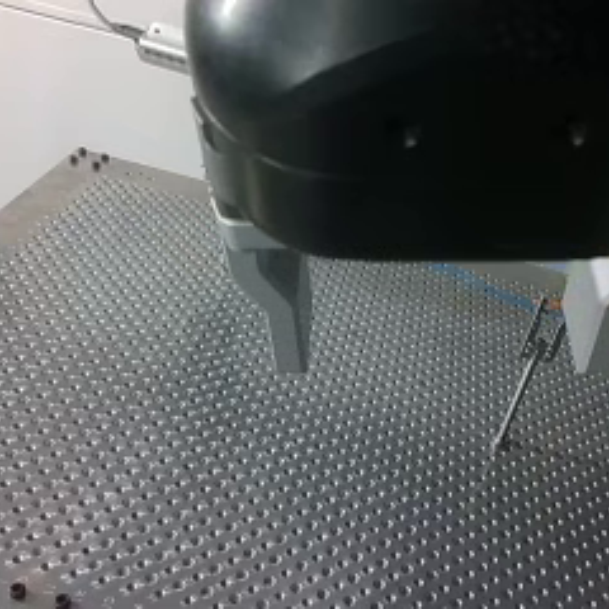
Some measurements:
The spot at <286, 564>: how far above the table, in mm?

approximately 0mm

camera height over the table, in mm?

approximately 476mm

